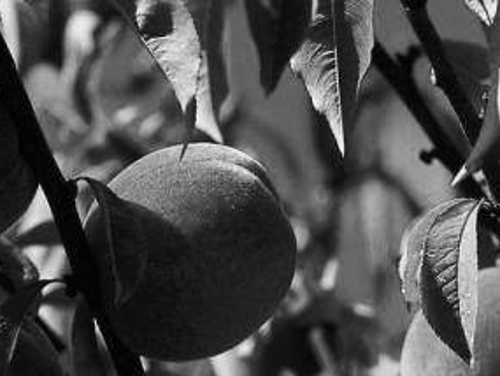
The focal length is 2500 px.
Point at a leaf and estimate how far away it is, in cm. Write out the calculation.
Position in the image: (451, 276)
Edges: (451, 348), (453, 201)
Size in pixels = √((453 - 451)² + (348 - 201)²) = 147 px
Actual size ≈ 4.8 cm
Distance = focal length × actual size / size in pixels = 2500 × 4.8 / 147 = 81.6 cm
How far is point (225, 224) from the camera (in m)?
0.842
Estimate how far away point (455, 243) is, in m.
0.816
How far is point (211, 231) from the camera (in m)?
0.838
